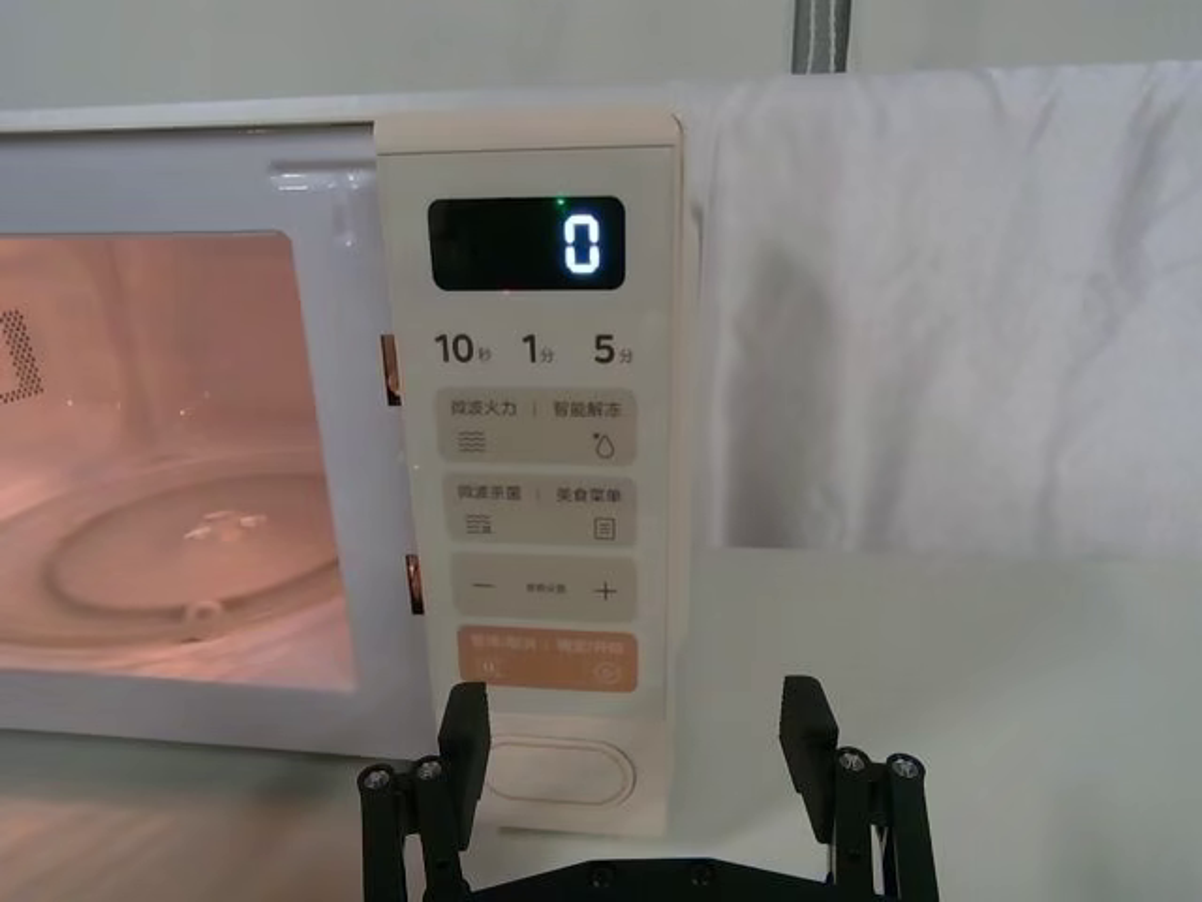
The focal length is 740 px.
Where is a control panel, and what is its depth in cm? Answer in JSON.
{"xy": [536, 472], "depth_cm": 21.9}
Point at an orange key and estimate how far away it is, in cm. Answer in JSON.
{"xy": [547, 658], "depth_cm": 24.1}
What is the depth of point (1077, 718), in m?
0.343
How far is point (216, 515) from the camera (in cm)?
46.9
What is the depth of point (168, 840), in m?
0.281
